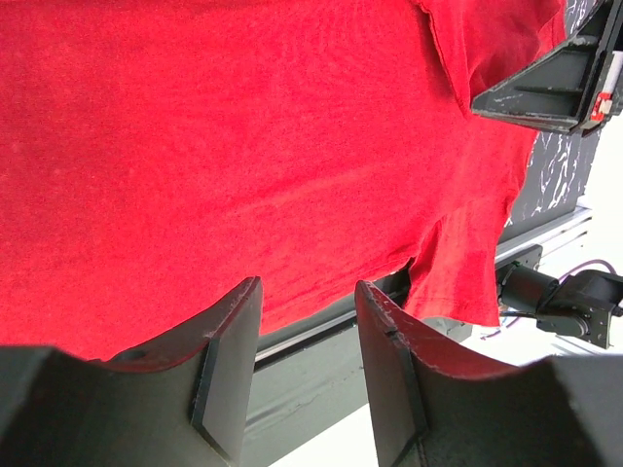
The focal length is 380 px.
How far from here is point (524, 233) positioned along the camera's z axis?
57.2 centimetres

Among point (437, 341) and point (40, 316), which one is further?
point (40, 316)

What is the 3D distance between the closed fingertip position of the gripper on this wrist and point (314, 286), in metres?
0.19

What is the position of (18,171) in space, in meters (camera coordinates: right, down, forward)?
(-0.146, -0.032, 0.186)

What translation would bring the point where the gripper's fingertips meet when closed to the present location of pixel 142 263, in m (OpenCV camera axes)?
(-0.105, -0.003, 0.088)

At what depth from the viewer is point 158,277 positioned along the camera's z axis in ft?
0.81

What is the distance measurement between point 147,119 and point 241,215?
0.09m

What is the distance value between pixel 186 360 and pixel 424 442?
0.146 ft

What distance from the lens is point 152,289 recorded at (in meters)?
0.25

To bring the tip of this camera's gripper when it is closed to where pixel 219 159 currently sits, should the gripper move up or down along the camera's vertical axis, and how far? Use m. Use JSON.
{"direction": "up", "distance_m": 0.070}

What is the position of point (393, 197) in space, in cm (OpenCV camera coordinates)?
(7.6, -3.8, 35.8)

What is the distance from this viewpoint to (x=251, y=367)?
0.13 metres

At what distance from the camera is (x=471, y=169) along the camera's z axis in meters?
0.42

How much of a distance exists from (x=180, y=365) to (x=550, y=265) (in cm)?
75.3

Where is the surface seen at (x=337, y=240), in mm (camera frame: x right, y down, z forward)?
(21, 3, 333)

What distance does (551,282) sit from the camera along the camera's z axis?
500 mm

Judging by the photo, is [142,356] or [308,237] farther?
[308,237]

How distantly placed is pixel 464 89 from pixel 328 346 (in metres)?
0.28

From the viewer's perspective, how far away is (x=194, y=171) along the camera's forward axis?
238 mm

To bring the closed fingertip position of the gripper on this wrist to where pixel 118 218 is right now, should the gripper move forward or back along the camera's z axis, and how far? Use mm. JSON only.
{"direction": "forward", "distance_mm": 71}

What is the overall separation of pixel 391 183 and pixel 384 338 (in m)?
0.27

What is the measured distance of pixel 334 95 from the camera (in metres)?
0.28

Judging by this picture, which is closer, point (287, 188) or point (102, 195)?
point (102, 195)

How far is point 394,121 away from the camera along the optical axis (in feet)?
1.07

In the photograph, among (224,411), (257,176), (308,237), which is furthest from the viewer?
(308,237)

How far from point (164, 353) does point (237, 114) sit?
198 mm

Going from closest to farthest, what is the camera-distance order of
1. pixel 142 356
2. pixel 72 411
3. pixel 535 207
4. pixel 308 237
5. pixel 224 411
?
pixel 72 411
pixel 142 356
pixel 224 411
pixel 308 237
pixel 535 207
